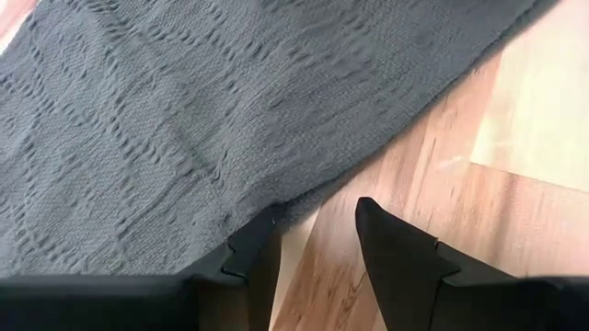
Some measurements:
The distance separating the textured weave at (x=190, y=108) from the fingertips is 88 mm.
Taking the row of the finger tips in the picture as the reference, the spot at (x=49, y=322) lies below it.
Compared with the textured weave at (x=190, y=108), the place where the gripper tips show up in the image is lower.
